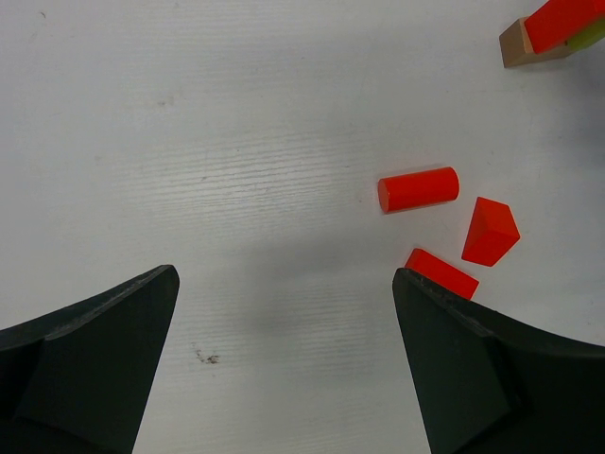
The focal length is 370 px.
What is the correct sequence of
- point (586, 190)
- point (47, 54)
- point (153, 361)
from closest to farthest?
point (153, 361)
point (47, 54)
point (586, 190)

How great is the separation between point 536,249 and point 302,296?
0.590ft

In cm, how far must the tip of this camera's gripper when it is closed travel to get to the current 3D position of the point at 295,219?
11.9

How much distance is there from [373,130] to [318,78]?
5.5 cm

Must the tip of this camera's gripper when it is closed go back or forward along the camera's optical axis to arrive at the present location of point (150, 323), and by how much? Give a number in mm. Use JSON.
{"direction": "back", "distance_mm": 25}

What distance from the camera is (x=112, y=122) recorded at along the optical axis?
258mm

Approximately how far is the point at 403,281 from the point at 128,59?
243mm

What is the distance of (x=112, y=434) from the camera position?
0.328 ft

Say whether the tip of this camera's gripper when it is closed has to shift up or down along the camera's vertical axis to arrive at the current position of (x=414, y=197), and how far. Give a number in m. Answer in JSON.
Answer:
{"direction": "up", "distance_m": 0.041}

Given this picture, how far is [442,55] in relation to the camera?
0.879 feet

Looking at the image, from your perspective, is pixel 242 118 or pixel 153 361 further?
pixel 242 118

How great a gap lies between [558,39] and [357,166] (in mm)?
145

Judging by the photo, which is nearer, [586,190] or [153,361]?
[153,361]

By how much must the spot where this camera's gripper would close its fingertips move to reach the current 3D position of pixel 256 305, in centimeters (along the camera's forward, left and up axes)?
(11.6, 2.5, -3.6)

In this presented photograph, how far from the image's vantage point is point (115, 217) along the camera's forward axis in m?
0.259

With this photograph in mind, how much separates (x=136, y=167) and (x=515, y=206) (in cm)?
27.8

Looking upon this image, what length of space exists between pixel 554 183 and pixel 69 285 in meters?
0.362

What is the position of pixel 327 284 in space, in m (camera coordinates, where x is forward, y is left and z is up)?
(0.268, -0.021, -0.037)

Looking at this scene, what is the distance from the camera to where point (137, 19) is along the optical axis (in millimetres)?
257

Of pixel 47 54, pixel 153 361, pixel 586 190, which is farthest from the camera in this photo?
pixel 586 190

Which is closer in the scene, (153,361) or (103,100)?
(153,361)

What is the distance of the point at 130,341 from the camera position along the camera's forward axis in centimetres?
11.0

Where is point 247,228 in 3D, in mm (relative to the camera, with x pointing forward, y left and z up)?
(264, 37, 3)

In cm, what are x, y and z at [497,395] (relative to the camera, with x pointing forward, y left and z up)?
(7.3, -4.0, -3.3)

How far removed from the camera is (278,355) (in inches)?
10.52

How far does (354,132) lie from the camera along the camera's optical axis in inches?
10.48

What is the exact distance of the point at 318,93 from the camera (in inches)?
10.40
